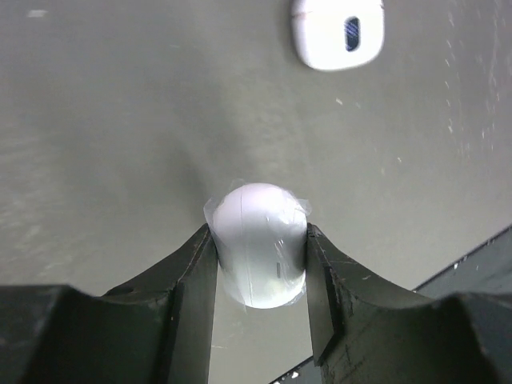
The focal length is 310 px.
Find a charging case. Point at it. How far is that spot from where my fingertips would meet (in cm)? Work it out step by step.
Where the fingertips would meet: pixel (262, 232), depth ≈ 14.9 cm
Charging case: pixel (258, 244), depth ≈ 12.9 cm
Forward = object depth − fingertip depth = 12.9 − 14.9 = -2.0 cm
Right of the fingertips ≈ -0.1 cm
Down from the fingertips ≈ 0.2 cm
Distance = √(forward² + right² + down²) = √((-2.0)² + (-0.1)² + 0.2²) = 2.0 cm
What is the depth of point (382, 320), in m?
0.050
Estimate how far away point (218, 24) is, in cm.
16.8
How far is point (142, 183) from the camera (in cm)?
17.6
